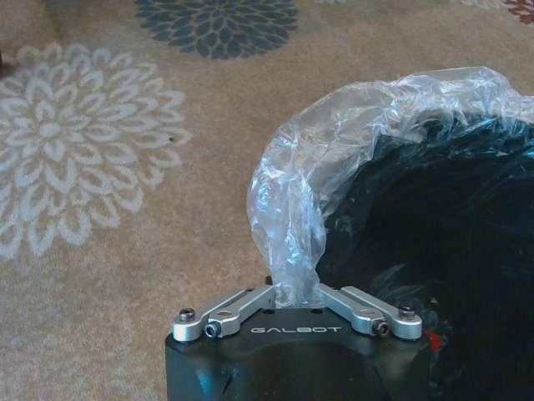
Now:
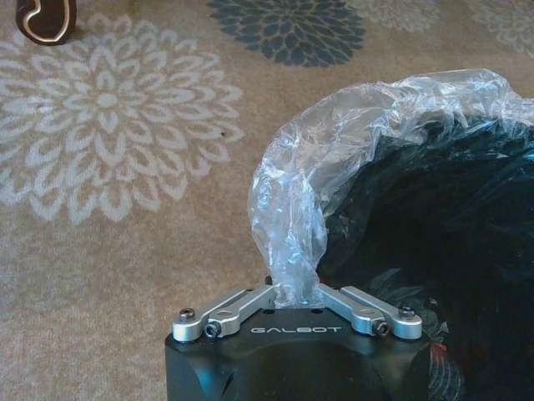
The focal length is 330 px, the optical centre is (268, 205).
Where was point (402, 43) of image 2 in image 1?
[336, 16]
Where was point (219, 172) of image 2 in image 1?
[173, 177]
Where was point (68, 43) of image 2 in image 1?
[1, 80]
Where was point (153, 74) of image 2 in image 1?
[92, 95]
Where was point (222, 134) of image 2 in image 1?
[170, 139]
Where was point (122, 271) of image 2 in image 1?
[92, 291]
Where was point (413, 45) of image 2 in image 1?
[347, 15]
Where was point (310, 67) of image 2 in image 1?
[248, 56]
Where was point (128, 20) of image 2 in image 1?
[58, 46]
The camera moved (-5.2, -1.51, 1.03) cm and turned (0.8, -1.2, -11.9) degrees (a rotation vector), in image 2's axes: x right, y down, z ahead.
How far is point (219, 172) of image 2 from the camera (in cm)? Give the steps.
Same point in image 1: (173, 177)
Lens distortion: small
Without the rotation = (173, 177) rotated by (-0.8, 1.2, 11.9) degrees = (188, 164)
Disparity in x = 188 - 219 = -31 px
Pixels from centre = 188 - 268 = -80 px
Depth = (focal length * move right - pixels from centre * move ahead) / disparity = (330 * (-5.2) - (-80) * 1.03) / (-31) = (-1716 - (-82.4)) / (-31) = -1633.6 / (-31) = 52.7 cm
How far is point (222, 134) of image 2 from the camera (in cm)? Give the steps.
Same point in image 1: (170, 139)
Lens distortion: small
Without the rotation = (170, 139) rotated by (-0.8, 1.2, 11.9) degrees = (193, 126)
Disparity in x = 193 - 222 = -29 px
Pixels from centre = 193 - 268 = -75 px
Depth = (focal length * move right - pixels from centre * move ahead) / disparity = (330 * (-5.2) - (-75) * 1.03) / (-29) = (-1716 - (-77.25)) / (-29) = -1638.75 / (-29) = 56.5 cm
